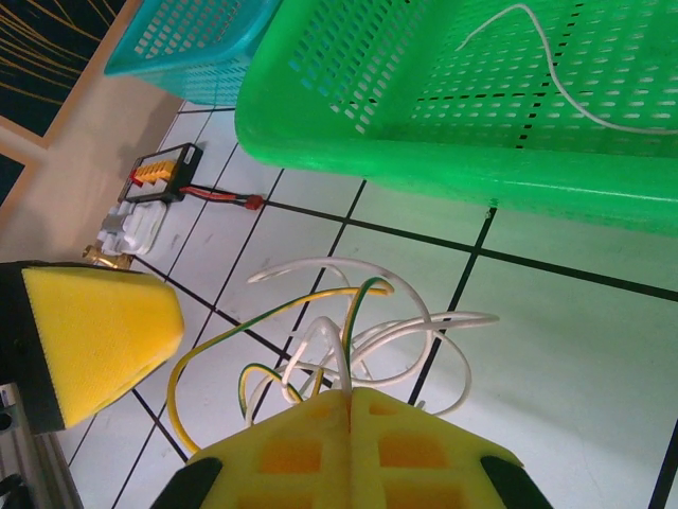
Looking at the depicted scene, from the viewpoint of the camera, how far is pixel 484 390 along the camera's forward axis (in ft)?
0.627

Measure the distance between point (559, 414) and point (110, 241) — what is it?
1.637 feet

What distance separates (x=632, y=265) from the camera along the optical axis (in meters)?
0.174

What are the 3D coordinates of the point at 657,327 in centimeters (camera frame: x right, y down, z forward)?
(12.4, 2.6, 16.1)

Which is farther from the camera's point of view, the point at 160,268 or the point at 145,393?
the point at 160,268

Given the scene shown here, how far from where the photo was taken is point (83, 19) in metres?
0.555

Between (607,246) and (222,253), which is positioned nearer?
(607,246)

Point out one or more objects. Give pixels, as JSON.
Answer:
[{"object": "cables", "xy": [306, 298]}]

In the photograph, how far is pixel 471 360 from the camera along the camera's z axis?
0.200 meters

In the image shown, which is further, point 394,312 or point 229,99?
point 229,99

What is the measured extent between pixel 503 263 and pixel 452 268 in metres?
0.027

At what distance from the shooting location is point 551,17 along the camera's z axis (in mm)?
245

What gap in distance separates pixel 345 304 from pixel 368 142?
5.01 inches

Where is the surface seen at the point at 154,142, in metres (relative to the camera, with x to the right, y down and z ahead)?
(-0.285, -0.180, 0.643)

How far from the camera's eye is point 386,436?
7.1 cm

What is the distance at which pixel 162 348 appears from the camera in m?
0.137

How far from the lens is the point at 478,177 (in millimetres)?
120

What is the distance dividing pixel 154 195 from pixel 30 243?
23.6 centimetres
